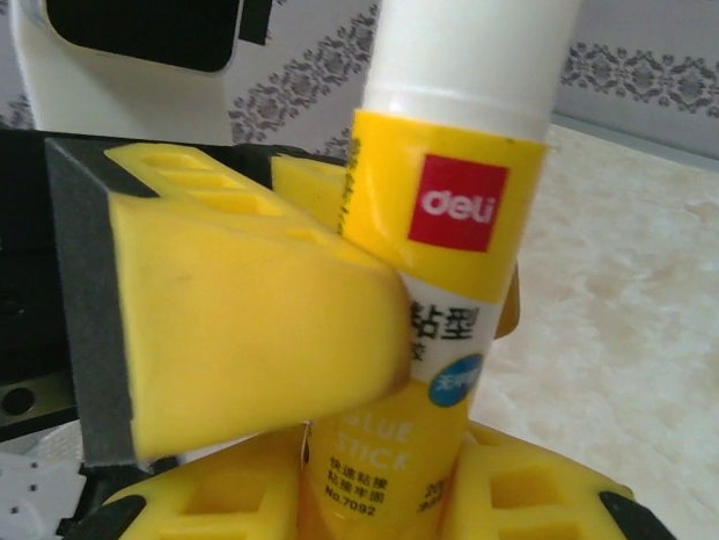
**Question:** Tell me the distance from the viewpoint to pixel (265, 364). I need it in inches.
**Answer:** Around 2.1 in.

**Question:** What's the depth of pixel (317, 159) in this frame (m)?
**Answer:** Around 0.117 m.

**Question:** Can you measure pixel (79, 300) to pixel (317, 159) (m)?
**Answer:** Around 0.066 m.

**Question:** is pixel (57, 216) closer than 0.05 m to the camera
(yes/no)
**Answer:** No.

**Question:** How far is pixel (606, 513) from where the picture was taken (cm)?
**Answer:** Around 5.8 cm.

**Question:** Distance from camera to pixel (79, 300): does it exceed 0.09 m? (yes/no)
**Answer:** No.

